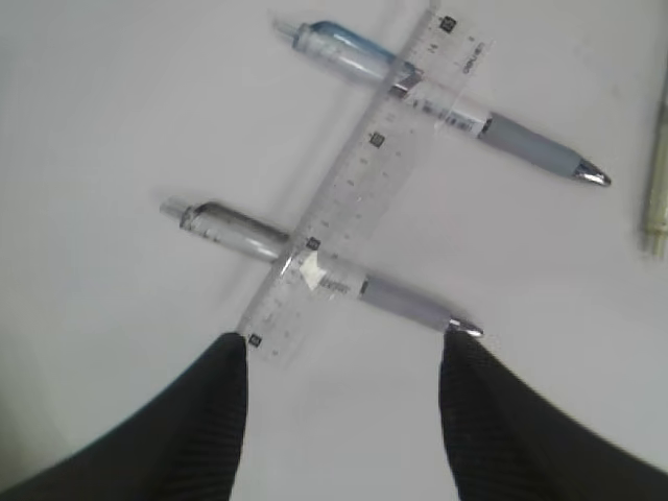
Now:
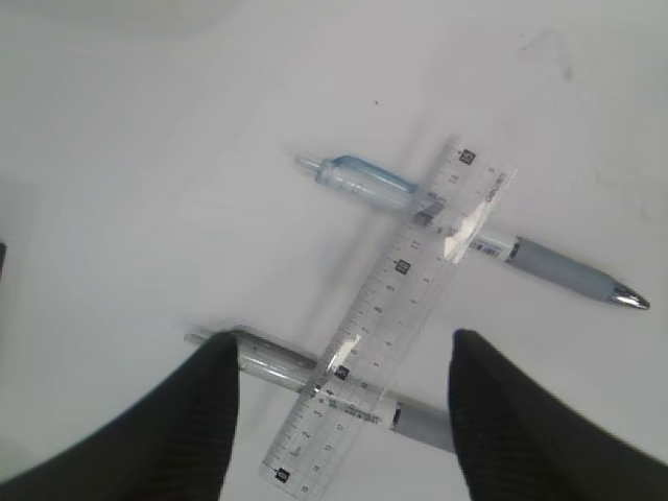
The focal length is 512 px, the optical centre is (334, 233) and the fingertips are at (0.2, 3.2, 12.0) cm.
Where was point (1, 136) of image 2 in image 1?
out of view
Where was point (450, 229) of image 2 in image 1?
[425, 101]
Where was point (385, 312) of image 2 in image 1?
[357, 186]
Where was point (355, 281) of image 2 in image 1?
[329, 154]
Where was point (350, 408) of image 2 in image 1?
[320, 278]
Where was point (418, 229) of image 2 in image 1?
[394, 101]
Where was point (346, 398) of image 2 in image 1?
[316, 268]
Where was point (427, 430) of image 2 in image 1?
[394, 300]
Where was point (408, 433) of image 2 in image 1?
[375, 302]
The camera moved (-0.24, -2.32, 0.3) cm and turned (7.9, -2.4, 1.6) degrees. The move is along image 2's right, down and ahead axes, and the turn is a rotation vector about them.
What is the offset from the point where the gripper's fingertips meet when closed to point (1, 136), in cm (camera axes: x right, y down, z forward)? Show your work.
Match in image 1: out of view, so can't triangulate
Depth by eye ~ 23.4 cm
Right of the camera ~ -15.0 cm
Down from the camera ~ -4.4 cm
Offset = (right, down, depth) - fingertips = (-15.0, -4.4, 23.4) - (0.2, 3.2, 12.0) = (-15.2, -7.6, 11.4) cm
Between the fingers? no
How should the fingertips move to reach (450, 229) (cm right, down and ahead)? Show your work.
Match in image 1: (425, 101)
Lens distortion: small
Corrected for the turn = (425, 101) rotated by (-7.9, 2.4, -1.6) degrees = (442, 171)
Shift in y = 171 - 229 = -58 px
Pixels from centre = 171 - 233 = -62 px
Depth = (focal length * move down - pixels from centre * move ahead) / shift = (512 * (-2.32) - (-62) * 0.3) / (-58) = (-1187.84 - (-18.6)) / (-58) = -1169.24 / (-58) = 20.2 cm
Right of the camera = (x - centre x) * depth / focal length = (450 - 334) * 20.2 / 512 = 4.6 cm
Down from the camera = (y - centre y) * depth / focal length = (229 - 233) * 20.2 / 512 = -0.2 cm
Offset = (right, down, depth) - fingertips = (4.6, -0.2, 20.2) - (0.2, 3.2, 12.0) = (4.4, -3.4, 8.2) cm
Between the fingers? no
